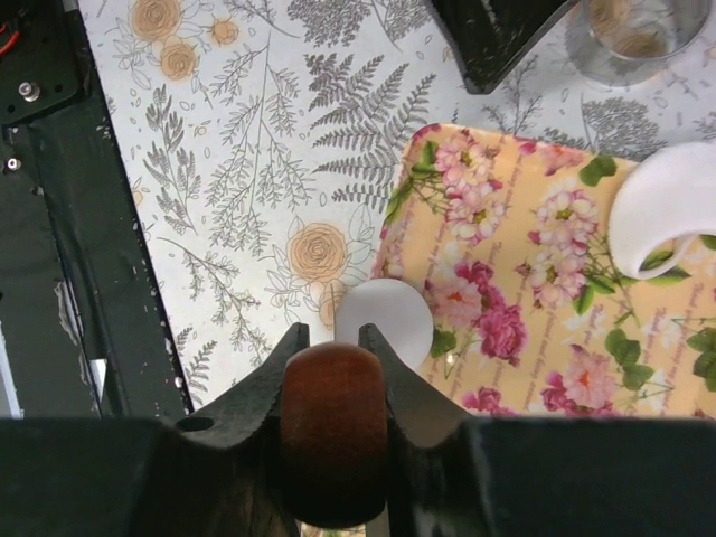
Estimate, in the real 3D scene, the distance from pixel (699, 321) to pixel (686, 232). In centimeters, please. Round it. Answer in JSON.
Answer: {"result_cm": 6}
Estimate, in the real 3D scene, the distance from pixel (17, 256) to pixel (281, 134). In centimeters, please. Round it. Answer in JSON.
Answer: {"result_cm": 21}
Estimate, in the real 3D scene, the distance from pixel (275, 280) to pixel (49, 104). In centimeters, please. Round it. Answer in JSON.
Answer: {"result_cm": 21}
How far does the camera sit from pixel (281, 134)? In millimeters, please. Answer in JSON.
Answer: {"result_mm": 331}
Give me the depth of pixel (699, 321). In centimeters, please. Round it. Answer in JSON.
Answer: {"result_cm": 29}
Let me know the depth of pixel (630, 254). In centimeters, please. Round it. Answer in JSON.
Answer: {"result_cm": 28}
